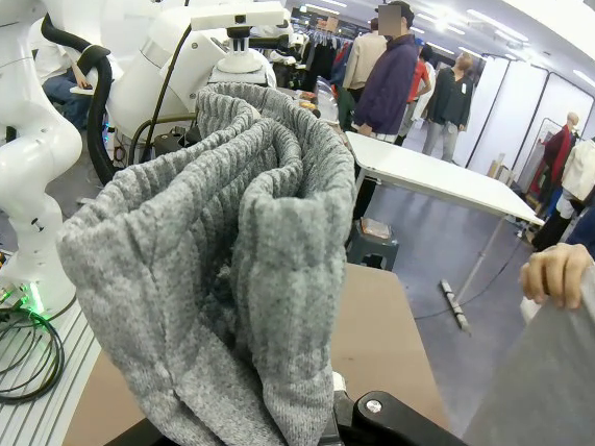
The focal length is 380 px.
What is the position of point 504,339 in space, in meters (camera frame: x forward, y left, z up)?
(2.224, -1.421, -0.772)

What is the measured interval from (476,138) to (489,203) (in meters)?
4.455

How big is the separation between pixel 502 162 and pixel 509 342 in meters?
3.565

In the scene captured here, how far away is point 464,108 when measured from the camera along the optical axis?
4.056 m

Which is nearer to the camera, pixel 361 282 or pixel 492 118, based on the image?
pixel 361 282

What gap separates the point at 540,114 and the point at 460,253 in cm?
302.1

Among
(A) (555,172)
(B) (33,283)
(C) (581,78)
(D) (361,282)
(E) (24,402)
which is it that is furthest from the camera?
(C) (581,78)

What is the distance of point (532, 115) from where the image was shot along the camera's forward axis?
14.862 ft

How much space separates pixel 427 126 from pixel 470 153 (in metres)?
1.824

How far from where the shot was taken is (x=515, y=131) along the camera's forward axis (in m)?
4.812

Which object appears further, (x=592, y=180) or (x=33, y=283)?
(x=592, y=180)

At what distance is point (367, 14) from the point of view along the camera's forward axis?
17.401 feet

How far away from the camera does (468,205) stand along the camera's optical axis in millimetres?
1794

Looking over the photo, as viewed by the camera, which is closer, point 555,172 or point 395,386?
point 395,386

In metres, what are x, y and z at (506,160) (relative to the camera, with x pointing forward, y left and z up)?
(4.923, -3.070, 0.944)

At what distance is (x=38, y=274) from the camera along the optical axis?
649mm

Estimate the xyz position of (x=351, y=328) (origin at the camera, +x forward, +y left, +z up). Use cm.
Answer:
(72.4, -10.8, -20.9)

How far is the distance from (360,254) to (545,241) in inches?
106.01

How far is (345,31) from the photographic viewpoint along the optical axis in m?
5.483

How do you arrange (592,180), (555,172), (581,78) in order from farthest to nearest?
(581,78) → (555,172) → (592,180)

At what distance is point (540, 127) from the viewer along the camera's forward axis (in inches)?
171.68

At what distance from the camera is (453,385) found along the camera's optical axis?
1784 mm

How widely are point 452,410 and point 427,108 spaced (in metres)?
3.526
